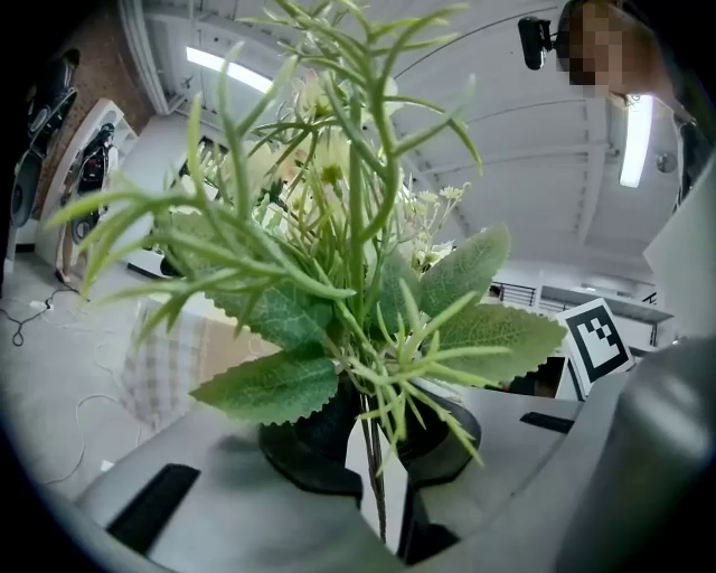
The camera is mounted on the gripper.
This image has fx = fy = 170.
the surface at (468, 235)-the surface at (222, 318) closer to camera: surface at (222, 318)
the surface at (222, 318) ↔ the surface at (468, 235) distance (feet): 12.1
